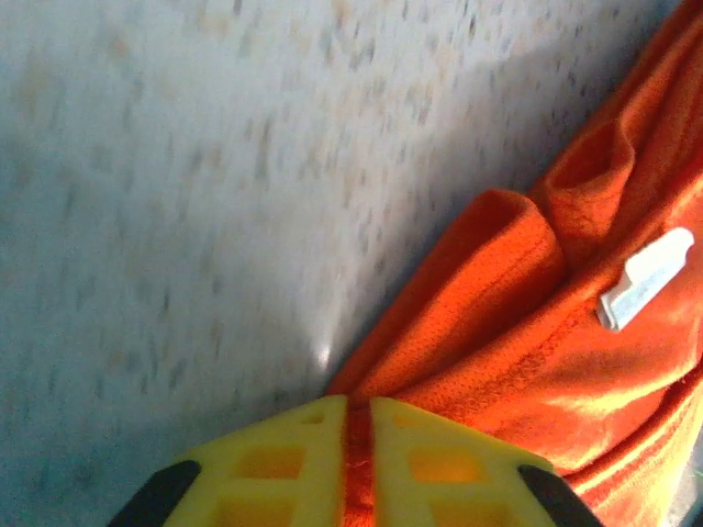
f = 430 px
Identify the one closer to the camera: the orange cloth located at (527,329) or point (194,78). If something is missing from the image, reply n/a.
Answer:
point (194,78)
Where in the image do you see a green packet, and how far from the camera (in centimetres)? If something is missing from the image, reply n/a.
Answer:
n/a
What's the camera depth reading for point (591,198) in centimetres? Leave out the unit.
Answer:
10.2
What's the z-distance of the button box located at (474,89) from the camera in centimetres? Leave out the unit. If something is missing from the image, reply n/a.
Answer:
n/a
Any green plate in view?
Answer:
Nope
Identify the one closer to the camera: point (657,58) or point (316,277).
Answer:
point (316,277)
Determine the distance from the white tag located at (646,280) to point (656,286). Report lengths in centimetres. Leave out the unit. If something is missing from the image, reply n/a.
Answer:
0.4
